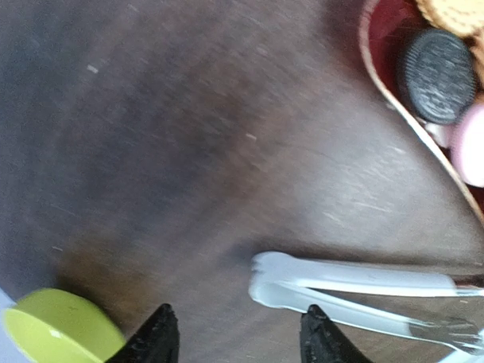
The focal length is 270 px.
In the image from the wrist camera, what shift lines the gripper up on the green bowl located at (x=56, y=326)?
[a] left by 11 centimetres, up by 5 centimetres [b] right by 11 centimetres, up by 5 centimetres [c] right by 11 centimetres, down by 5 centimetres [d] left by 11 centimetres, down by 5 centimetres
d
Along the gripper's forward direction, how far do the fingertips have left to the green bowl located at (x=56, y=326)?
1 centimetre.
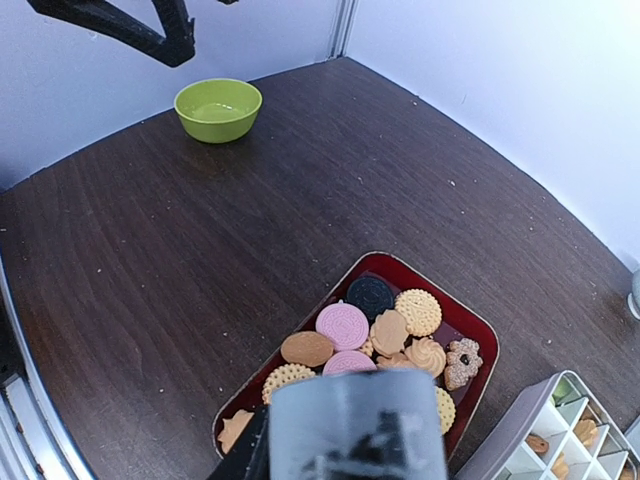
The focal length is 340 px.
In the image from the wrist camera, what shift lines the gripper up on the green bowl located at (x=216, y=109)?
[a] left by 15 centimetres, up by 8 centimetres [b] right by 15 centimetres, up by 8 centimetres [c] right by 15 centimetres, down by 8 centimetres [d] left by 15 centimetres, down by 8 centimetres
a
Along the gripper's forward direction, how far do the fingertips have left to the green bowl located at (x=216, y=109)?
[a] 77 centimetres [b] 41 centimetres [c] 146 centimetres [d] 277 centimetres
b
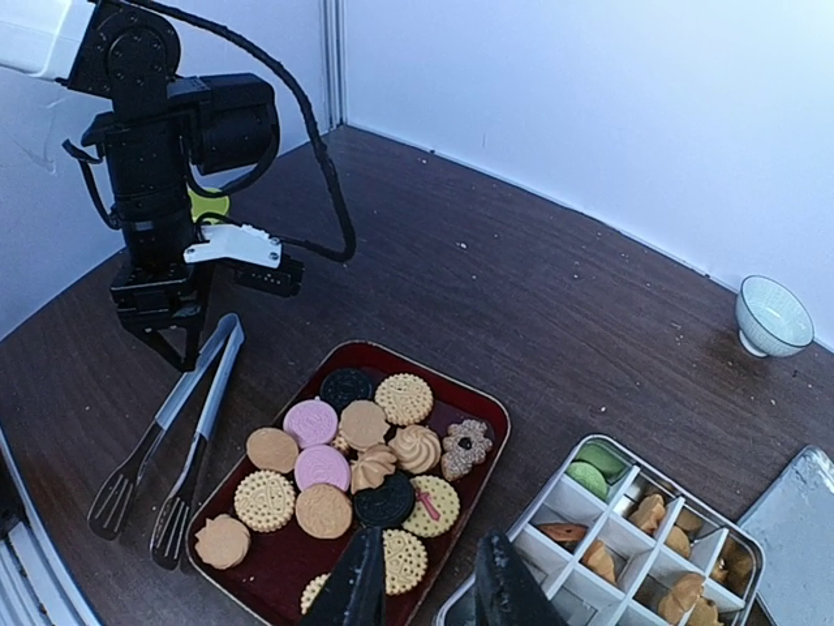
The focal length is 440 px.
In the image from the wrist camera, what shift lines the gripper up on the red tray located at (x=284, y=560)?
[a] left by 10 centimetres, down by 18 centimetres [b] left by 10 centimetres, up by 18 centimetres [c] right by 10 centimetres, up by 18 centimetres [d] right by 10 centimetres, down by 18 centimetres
a
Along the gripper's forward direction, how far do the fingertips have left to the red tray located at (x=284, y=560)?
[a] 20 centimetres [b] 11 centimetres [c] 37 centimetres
b
